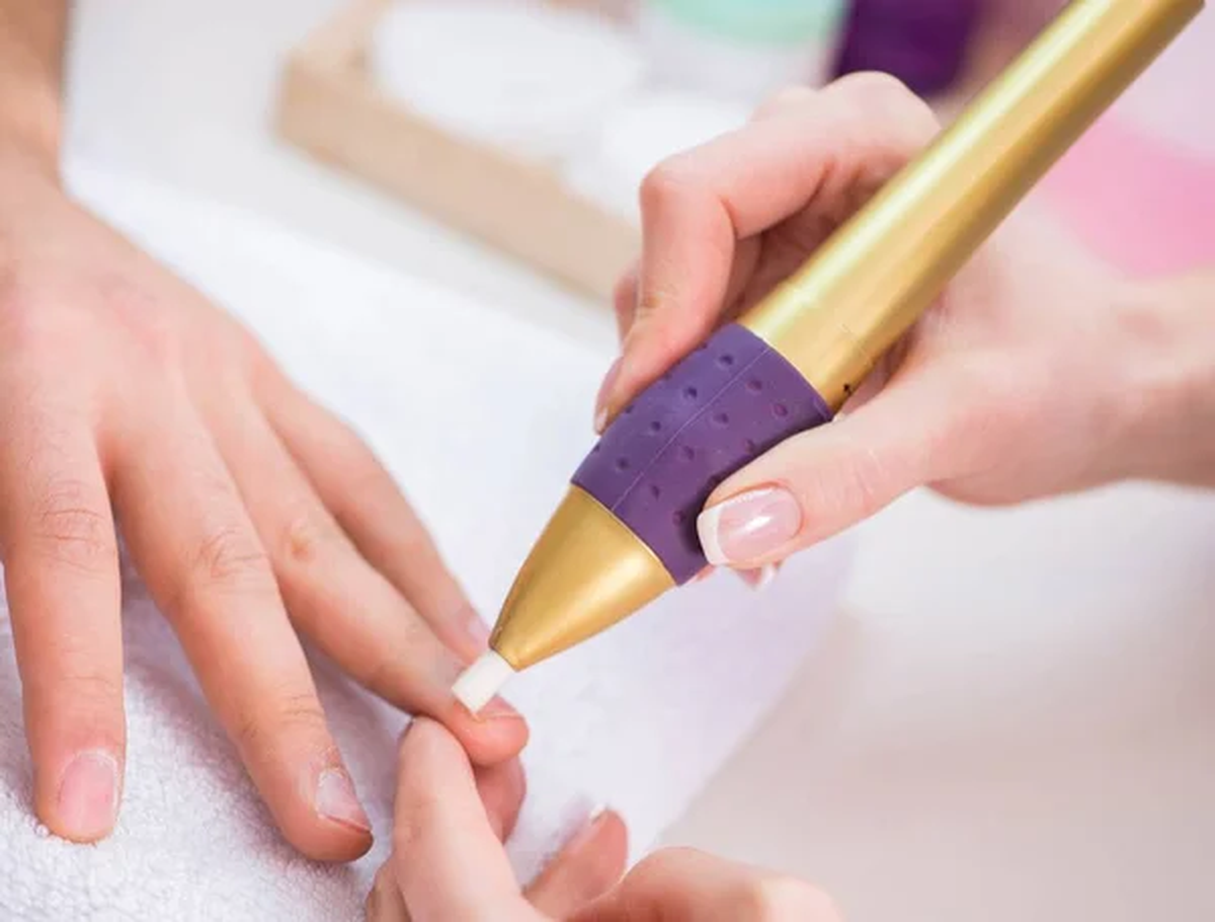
### Hey, how wide's the gold tapered nozzle? Answer in mm.
17 mm

### how long is the purple rubber grip actually, not in the image
Answer in mm.
36 mm

### If you measured straight from the purple rubber grip located at (x=697, y=440) to the gold tapered nozzle located at (x=576, y=582) with a ruler, what would you get? Answer in mm.
30 mm

### What is the maximum extent of the gold tapered nozzle? Answer in mm.
28 mm

